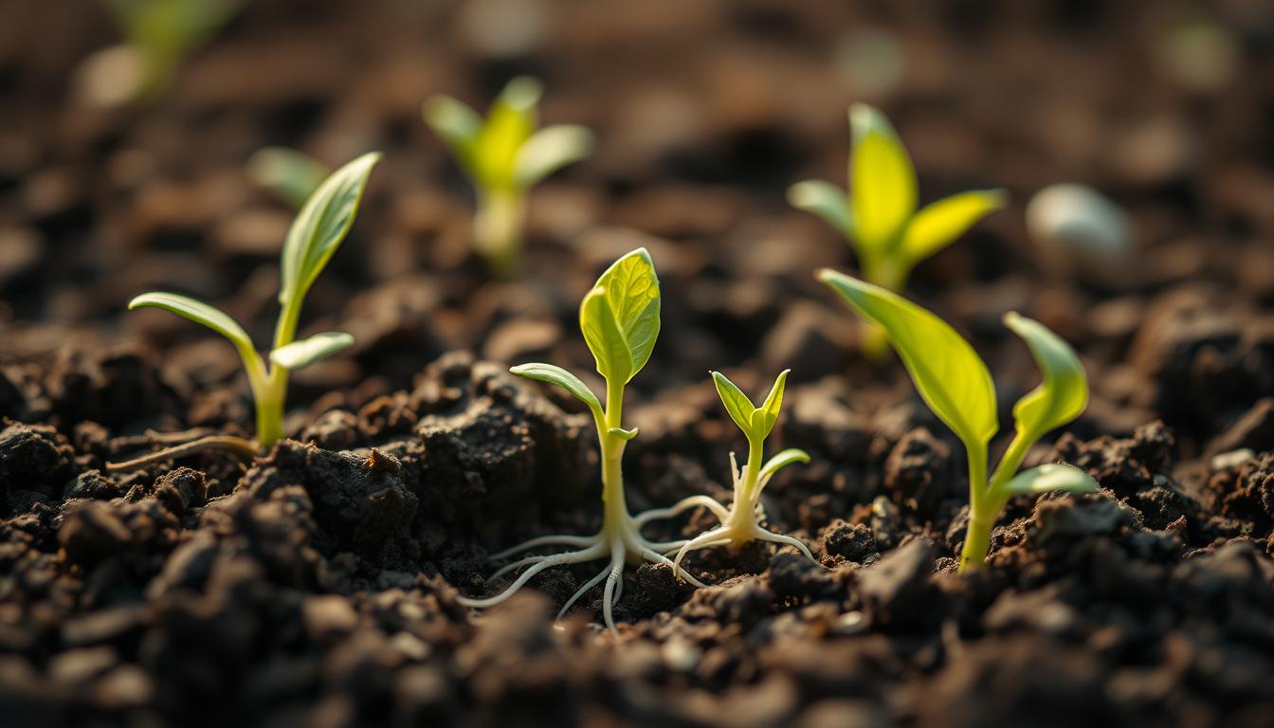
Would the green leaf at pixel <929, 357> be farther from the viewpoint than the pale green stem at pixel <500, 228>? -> no
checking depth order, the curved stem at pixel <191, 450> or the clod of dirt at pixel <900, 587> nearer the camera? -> the clod of dirt
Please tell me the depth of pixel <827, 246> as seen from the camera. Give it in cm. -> 36.0 cm
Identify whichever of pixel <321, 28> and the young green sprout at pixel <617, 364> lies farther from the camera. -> pixel <321, 28>
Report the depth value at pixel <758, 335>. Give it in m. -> 0.319 m
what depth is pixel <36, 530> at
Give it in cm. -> 22.7 cm
